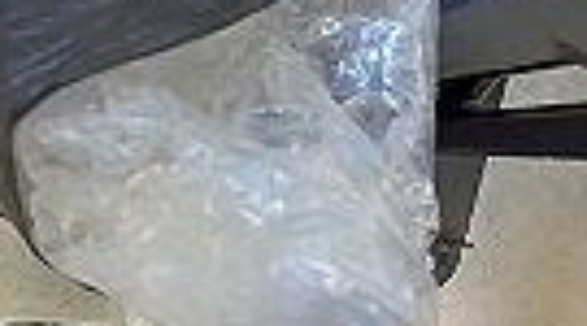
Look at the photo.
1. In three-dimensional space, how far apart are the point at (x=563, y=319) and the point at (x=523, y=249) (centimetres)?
27.5
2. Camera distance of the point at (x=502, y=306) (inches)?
40.8
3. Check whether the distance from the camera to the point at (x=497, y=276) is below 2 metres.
Yes.
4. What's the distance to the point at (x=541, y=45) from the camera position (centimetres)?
17.5
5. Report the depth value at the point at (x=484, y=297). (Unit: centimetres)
101.4
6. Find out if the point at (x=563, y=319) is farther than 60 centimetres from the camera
Yes.
